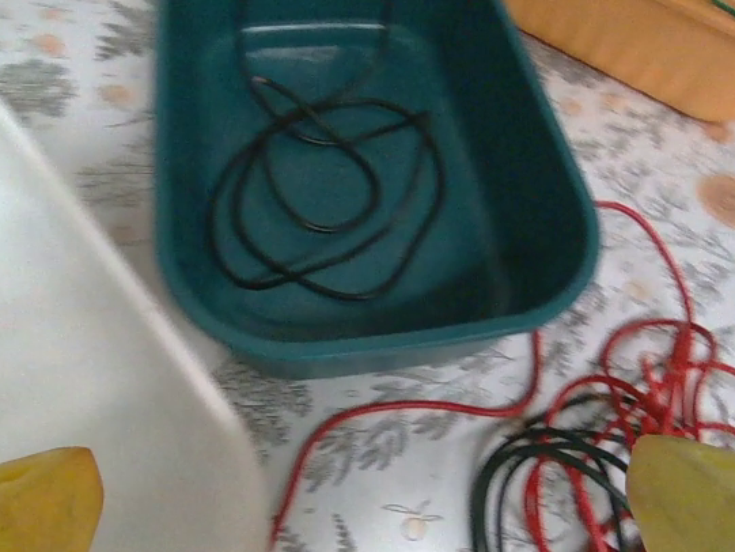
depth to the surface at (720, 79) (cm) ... 30
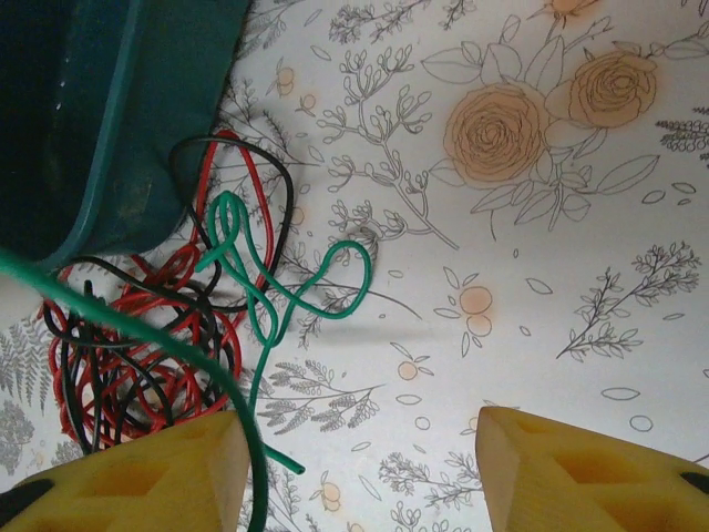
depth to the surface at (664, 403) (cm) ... 14
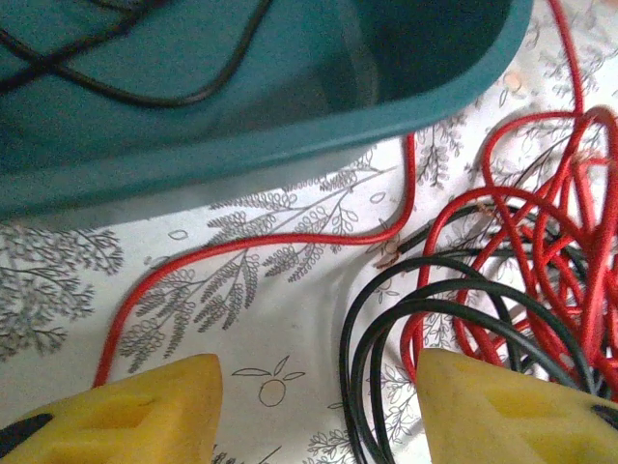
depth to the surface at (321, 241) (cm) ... 13
